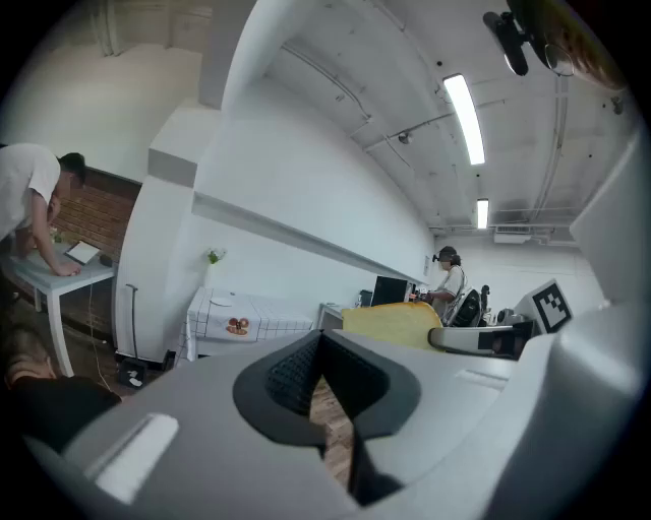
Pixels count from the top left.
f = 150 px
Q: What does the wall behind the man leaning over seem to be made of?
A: The lower part of it looks like brick.
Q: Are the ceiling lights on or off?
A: switched on
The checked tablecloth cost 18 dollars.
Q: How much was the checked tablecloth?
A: 18 dollars
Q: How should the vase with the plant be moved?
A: keep it upright, grip gently
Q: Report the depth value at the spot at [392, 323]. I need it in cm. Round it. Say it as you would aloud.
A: Eighteen centimetres
